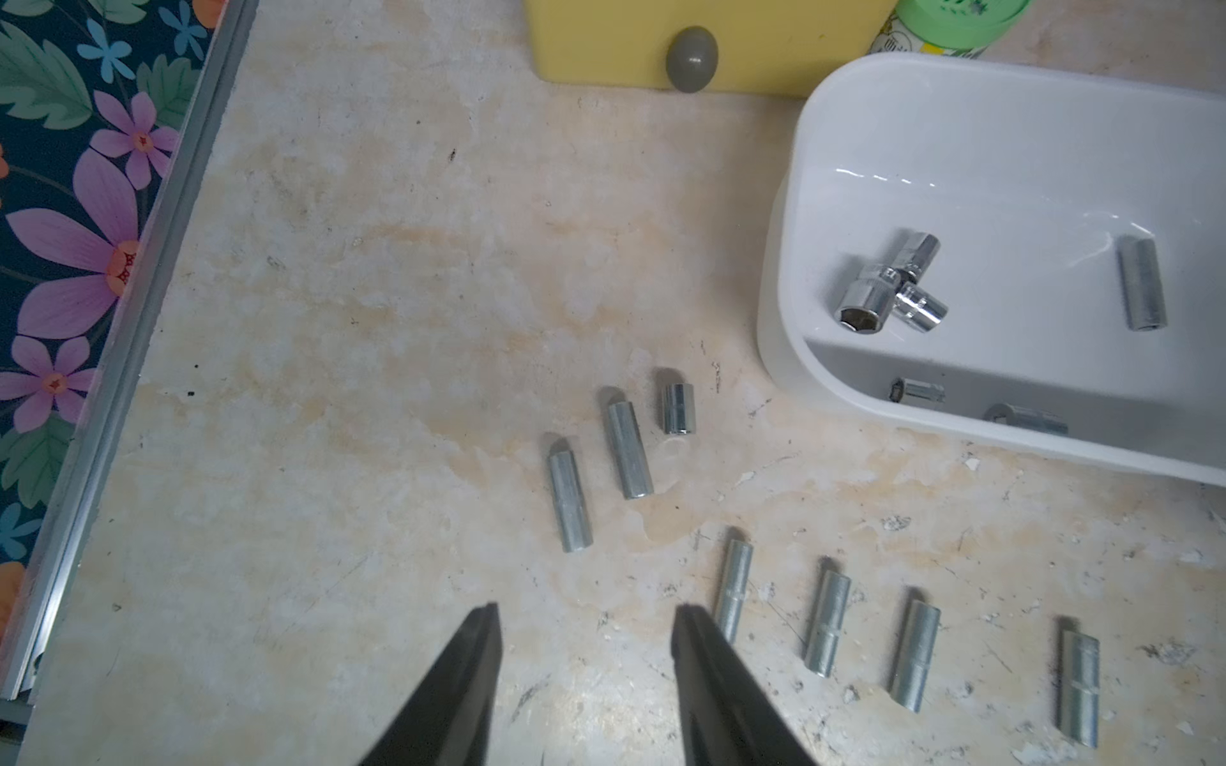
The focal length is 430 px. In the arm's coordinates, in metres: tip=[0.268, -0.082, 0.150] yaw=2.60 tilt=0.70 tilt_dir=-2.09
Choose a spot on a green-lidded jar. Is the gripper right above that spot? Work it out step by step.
Green-lidded jar: at (942, 27)
Where the gripper would land: (604, 546)
Error right in the image: about 0.177 m
Error up in the image: about 0.245 m
Image right, in the arm's axes = (cos(yaw), sin(yaw)) = (cos(2.60), sin(2.60)) = (-0.857, 0.516)
Image up, in the arm's axes = (-sin(yaw), cos(yaw)) = (-0.516, -0.857)
Move = error right * image right + error up * image up = 0.177 * (-0.857, 0.516) + 0.245 * (-0.516, -0.857) = (-0.278, -0.119) m
New position = tip + move = (0.268, -0.082) + (-0.278, -0.119) = (-0.010, -0.201) m
Distance to move = sqrt((-0.278)^2 + (-0.119)^2) = 0.302 m
Lined up (within 0.02 m)? 0.302 >= 0.02, so no
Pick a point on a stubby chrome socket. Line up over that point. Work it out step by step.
Stubby chrome socket: at (866, 307)
Where the gripper would land: (604, 546)
Error right in the image: about 0.139 m
Error up in the image: about 0.115 m
Image right, in the arm's axes = (cos(yaw), sin(yaw)) = (cos(2.60), sin(2.60)) = (-0.857, 0.516)
Image up, in the arm's axes = (-sin(yaw), cos(yaw)) = (-0.516, -0.857)
Move = error right * image right + error up * image up = 0.139 * (-0.857, 0.516) + 0.115 * (-0.516, -0.857) = (-0.178, -0.027) m
New position = tip + move = (0.268, -0.082) + (-0.178, -0.027) = (0.090, -0.109) m
Distance to move = sqrt((-0.178)^2 + (-0.027)^2) = 0.180 m
Lined up before moving (within 0.02 m)? 0.180 >= 0.02, so no
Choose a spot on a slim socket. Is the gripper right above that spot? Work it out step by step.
Slim socket: at (832, 594)
Where the gripper would land: (604, 546)
Error right in the image: about 0.115 m
Error up in the image: about -0.021 m
Image right, in the arm's axes = (cos(yaw), sin(yaw)) = (cos(2.60), sin(2.60)) = (-0.857, 0.516)
Image up, in the arm's axes = (-sin(yaw), cos(yaw)) = (-0.516, -0.857)
Move = error right * image right + error up * image up = 0.115 * (-0.857, 0.516) + (-0.021) * (-0.516, -0.857) = (-0.088, 0.077) m
New position = tip + move = (0.268, -0.082) + (-0.088, 0.077) = (0.180, -0.005) m
Distance to move = sqrt((-0.088)^2 + 0.077^2) = 0.117 m
Lined up (within 0.02 m)? 0.117 >= 0.02, so no
